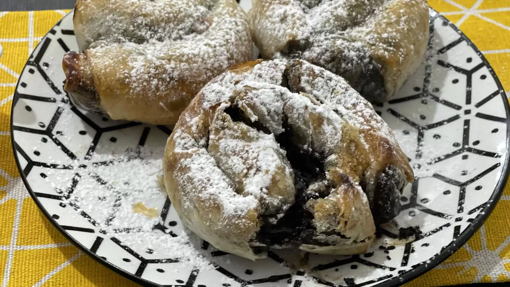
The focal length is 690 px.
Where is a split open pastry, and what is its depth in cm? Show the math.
Pixel: (284, 162)
Edges: (165, 150), (412, 178)
Span in the image = sqrt((412 - 165)^2 + (178 - 150)^2) = 249 px
Physical span: about 10.0 cm
Depth = focal length * physical span / span in the image = 690 * 10.0 / 249 = 27.7 cm
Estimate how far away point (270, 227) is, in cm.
26.9
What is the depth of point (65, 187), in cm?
30.7
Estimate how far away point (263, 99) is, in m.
0.285
